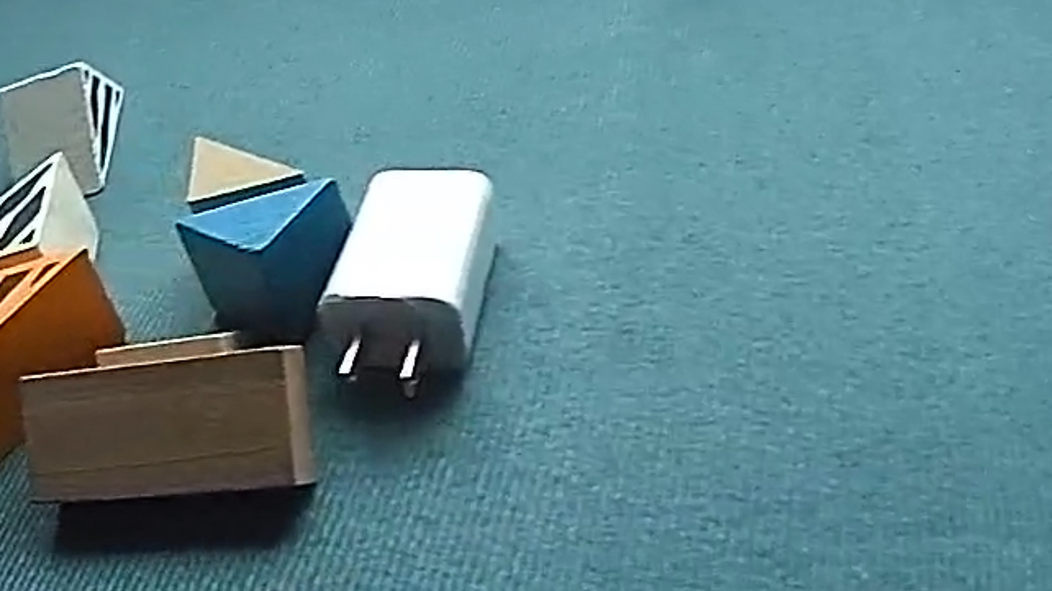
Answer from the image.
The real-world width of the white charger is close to 32 mm.
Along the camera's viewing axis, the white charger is 207 mm out.
